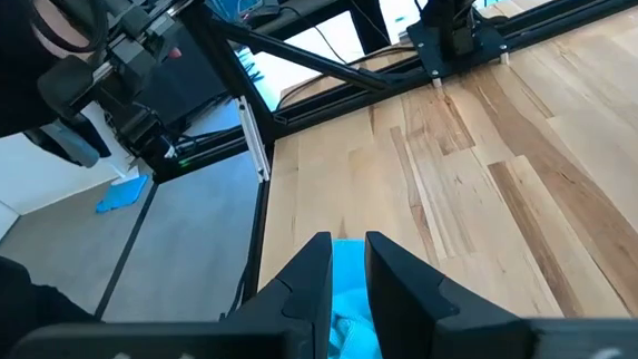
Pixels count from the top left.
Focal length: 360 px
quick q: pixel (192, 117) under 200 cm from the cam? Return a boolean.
false

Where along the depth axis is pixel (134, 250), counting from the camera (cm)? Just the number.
225.5

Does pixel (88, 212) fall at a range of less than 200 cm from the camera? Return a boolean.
false

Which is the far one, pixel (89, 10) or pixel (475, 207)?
pixel (475, 207)

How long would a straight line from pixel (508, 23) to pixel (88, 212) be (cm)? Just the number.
321.7

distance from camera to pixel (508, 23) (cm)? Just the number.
61.3

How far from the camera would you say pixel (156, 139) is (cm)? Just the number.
72.9

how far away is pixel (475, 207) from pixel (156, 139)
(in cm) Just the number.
60.9

